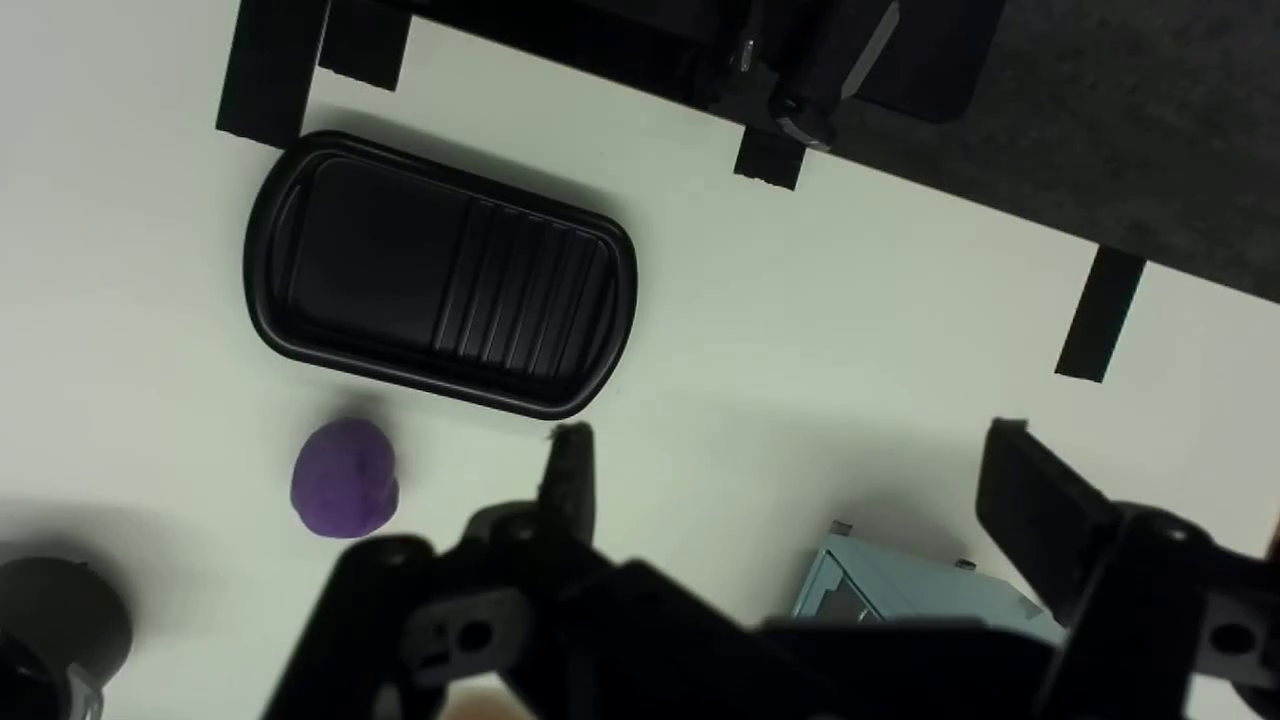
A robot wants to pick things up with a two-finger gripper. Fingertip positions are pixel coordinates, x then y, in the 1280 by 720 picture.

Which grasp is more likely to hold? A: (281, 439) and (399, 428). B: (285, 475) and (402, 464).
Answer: B

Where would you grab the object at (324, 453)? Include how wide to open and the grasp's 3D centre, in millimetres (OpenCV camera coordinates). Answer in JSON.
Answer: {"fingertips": [[279, 497], [411, 468]], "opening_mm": 89, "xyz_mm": [-204, 82, 503]}

